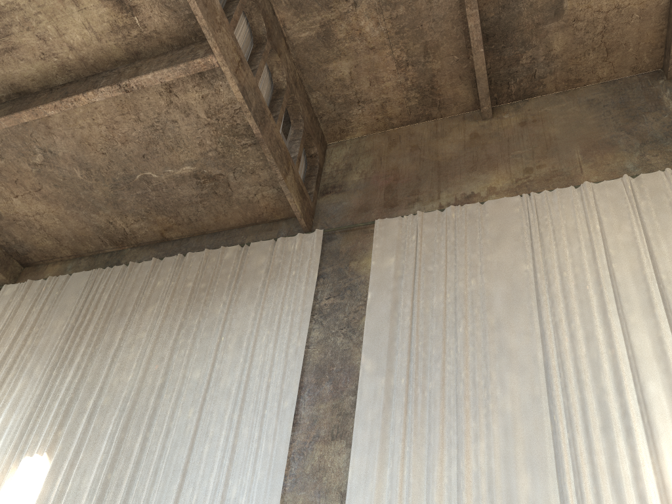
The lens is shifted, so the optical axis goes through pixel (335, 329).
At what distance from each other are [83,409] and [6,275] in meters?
5.17

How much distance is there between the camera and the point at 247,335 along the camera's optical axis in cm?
953

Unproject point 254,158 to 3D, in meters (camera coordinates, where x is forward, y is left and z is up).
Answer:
(10.25, 1.45, 3.05)

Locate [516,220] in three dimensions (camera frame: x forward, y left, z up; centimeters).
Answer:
(914, -287, 173)

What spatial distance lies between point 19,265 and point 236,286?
20.7ft

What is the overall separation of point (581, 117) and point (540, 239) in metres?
3.16

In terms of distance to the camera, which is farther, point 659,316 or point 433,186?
point 433,186

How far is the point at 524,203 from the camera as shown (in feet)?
30.5

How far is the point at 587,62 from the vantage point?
1048 cm

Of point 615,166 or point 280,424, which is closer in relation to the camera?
point 280,424

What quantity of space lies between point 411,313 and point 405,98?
513 cm

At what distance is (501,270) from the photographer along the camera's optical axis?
8656 millimetres

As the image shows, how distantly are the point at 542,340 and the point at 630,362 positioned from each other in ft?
3.57

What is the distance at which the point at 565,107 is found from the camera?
419 inches

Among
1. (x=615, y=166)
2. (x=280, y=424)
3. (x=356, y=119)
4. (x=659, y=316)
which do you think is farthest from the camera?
(x=356, y=119)

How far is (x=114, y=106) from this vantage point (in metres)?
9.69

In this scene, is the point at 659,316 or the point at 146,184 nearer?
the point at 659,316

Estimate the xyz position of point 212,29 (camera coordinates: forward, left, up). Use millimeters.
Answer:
(7977, 1702, 4160)

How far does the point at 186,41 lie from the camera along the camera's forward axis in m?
8.64

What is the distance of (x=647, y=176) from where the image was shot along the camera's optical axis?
883 cm

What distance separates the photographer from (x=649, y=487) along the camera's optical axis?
6213 millimetres

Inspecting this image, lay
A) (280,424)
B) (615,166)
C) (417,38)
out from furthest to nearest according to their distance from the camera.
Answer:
1. (417,38)
2. (615,166)
3. (280,424)

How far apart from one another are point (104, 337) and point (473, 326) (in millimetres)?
6729
